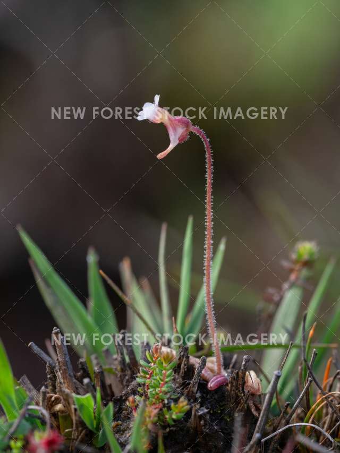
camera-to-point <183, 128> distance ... 4.2 inches
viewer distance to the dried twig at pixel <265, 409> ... 3.7 inches
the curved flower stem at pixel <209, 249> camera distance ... 4.3 inches
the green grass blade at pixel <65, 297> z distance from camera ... 5.1 inches
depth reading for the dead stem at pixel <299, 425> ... 4.0 inches
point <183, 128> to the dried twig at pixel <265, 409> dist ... 1.7 inches
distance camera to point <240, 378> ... 4.2 inches
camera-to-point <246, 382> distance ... 4.3 inches
